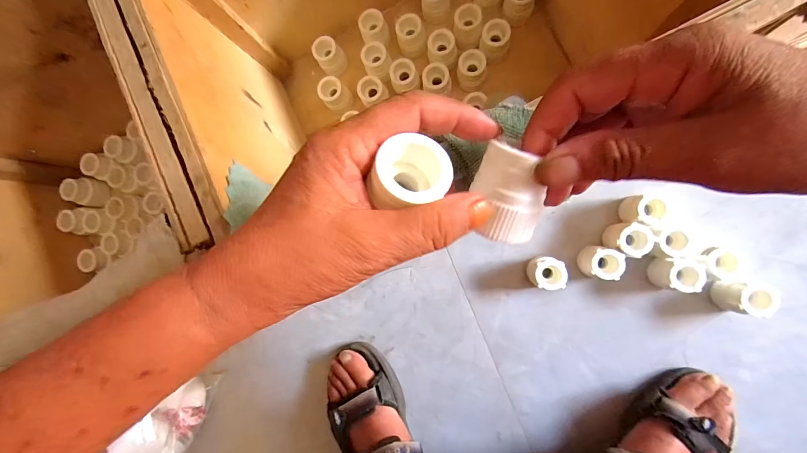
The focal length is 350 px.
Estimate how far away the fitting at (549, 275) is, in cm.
43.2
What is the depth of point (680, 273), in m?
0.390
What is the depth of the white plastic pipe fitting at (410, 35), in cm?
46.0
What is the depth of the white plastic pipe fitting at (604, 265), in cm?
42.2
